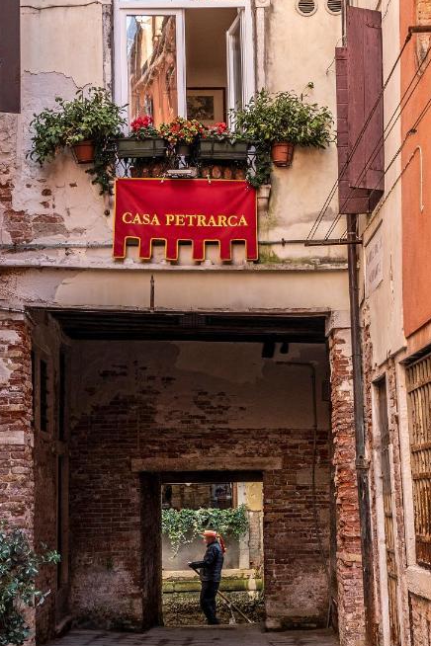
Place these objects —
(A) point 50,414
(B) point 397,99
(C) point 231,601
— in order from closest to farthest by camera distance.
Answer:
(B) point 397,99
(A) point 50,414
(C) point 231,601

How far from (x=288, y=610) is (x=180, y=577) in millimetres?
8806

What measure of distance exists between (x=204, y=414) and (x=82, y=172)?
531cm

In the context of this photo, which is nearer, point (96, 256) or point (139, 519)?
point (96, 256)

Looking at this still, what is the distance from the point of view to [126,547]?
575 inches

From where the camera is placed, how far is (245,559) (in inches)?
987

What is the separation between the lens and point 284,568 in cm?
1456

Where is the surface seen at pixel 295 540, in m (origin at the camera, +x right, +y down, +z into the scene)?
(1.04, 2.86, 14.61)

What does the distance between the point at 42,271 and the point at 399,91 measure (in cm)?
384

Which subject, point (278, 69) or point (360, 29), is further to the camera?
point (278, 69)

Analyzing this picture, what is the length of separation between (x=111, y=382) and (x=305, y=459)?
9.22 ft

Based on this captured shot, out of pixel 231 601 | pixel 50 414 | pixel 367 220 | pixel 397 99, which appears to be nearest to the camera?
pixel 397 99

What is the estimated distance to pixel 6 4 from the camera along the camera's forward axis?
9.66 meters

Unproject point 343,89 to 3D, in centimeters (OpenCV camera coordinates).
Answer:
(109, -200, 945)

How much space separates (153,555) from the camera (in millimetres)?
16535

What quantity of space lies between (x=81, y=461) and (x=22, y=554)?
5040 mm

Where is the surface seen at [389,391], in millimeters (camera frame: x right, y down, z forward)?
(1411, 555, 9005)

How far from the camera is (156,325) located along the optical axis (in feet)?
39.6

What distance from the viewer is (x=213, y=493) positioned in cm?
2682

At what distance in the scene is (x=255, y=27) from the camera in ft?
36.0

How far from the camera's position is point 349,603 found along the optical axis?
406 inches

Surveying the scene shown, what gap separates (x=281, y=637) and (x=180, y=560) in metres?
12.3

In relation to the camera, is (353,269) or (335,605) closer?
(353,269)
